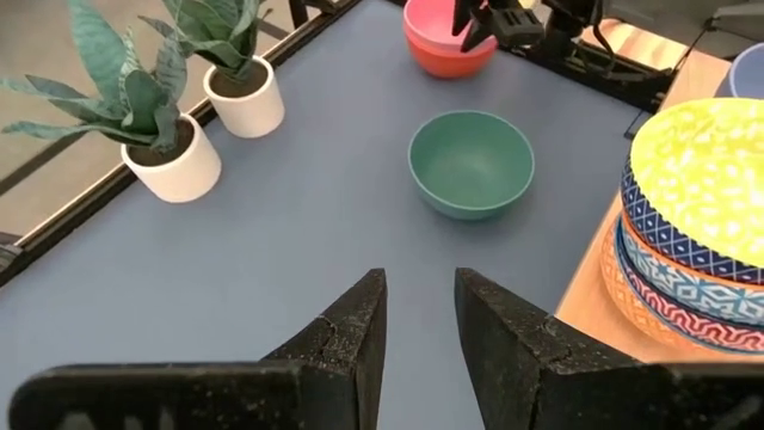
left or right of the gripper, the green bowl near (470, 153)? Right
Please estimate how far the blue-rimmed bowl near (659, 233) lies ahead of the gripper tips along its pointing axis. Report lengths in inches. 3.7 in
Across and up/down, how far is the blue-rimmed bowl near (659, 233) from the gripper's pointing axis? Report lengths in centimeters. Right 13.6 cm, down 2.2 cm
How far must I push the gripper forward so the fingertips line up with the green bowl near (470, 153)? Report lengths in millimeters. 430 mm
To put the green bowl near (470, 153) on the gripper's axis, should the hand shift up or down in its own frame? Down
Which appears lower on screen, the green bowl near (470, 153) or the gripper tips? The gripper tips
